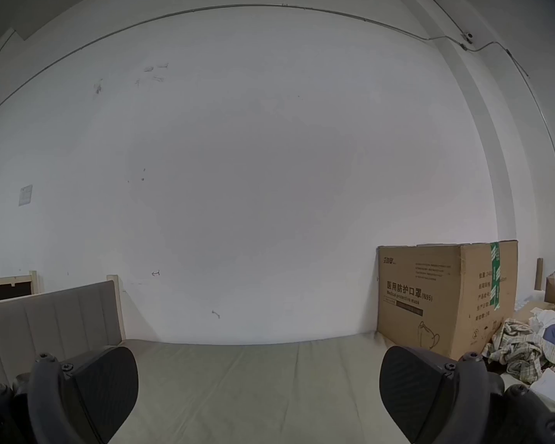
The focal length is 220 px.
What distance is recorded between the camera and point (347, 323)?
112.2cm

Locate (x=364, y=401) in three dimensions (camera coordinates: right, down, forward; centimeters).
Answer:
(29.7, 56.1, 50.9)

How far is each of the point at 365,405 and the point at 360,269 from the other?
764mm

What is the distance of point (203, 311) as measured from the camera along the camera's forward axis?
1.06 meters

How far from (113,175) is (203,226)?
2.309 ft

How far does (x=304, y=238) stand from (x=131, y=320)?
1.12 m

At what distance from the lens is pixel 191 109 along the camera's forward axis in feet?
3.91

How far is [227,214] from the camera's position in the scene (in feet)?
3.72

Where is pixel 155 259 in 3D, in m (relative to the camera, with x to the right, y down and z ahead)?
(-0.668, 0.202, 1.069)

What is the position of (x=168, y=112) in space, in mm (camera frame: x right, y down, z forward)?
(-676, -713, 1177)

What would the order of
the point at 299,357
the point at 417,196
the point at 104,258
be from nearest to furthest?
the point at 299,357, the point at 104,258, the point at 417,196

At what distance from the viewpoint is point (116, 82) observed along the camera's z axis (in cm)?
117.7

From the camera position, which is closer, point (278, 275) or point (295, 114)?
point (278, 275)

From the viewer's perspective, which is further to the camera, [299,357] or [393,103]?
[393,103]

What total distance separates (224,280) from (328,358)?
25.49 inches

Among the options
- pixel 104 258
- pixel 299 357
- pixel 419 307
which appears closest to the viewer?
pixel 419 307

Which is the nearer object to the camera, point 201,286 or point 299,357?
point 299,357

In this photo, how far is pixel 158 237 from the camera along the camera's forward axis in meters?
1.08

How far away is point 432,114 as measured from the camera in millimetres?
1348

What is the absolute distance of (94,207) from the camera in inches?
41.85

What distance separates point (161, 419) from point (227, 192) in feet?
3.44

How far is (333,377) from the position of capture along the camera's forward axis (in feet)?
2.24

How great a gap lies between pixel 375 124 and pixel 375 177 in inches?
14.75
